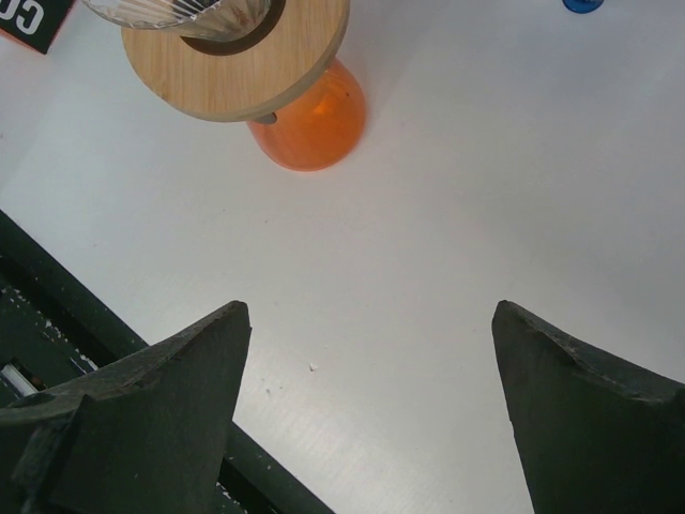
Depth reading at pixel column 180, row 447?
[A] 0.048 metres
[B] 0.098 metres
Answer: [B] 0.098 metres
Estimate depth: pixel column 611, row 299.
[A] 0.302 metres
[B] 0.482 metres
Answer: [A] 0.302 metres
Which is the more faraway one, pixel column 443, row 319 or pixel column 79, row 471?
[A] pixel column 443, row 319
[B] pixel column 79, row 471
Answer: [A] pixel column 443, row 319
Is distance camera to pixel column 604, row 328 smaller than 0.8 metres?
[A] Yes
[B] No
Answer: [A] Yes
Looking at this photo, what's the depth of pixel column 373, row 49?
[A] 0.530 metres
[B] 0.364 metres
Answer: [B] 0.364 metres
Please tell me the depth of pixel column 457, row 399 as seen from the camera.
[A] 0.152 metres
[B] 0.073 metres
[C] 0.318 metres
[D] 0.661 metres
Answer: [C] 0.318 metres
